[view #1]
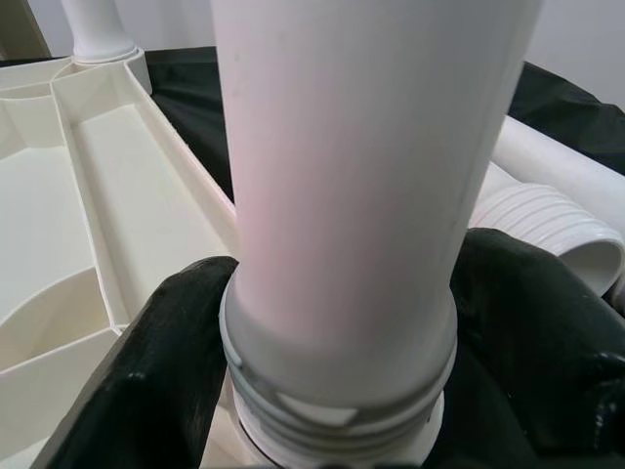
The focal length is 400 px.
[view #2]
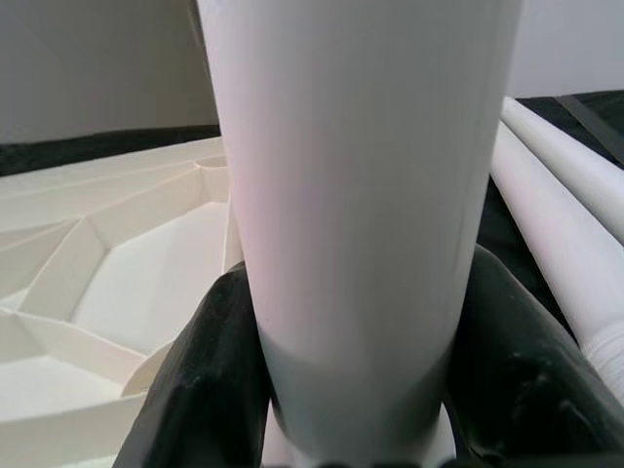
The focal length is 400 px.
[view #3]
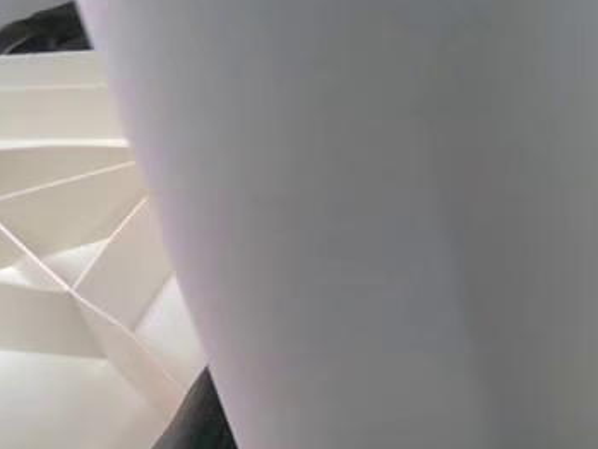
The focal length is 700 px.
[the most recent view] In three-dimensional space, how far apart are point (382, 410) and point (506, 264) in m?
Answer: about 0.014 m
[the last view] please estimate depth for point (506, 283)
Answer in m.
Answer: about 0.049 m
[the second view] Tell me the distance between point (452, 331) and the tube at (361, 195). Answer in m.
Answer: about 0.029 m
